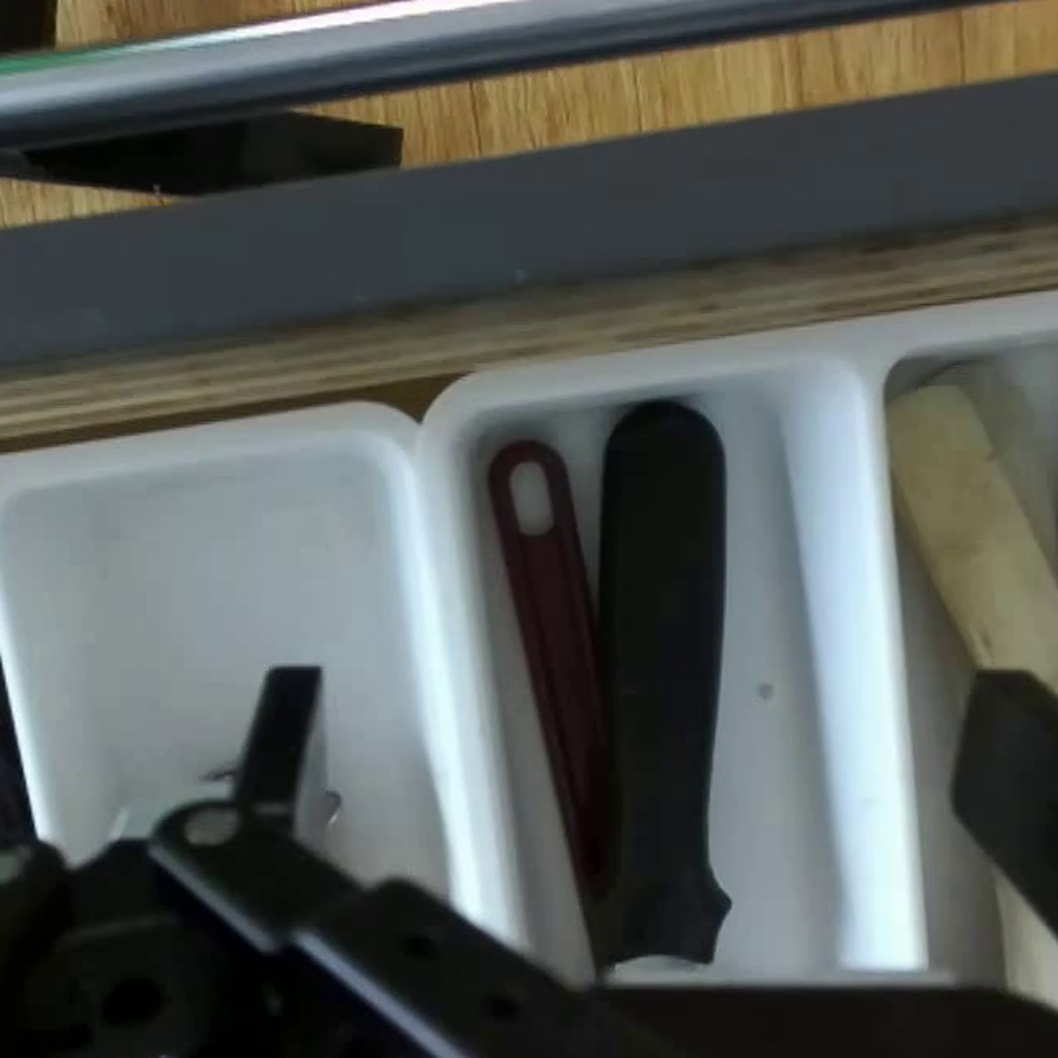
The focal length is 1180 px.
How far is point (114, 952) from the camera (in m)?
0.111
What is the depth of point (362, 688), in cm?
30.0
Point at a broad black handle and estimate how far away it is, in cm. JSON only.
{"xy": [664, 906], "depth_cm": 29.5}
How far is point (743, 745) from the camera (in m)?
0.300
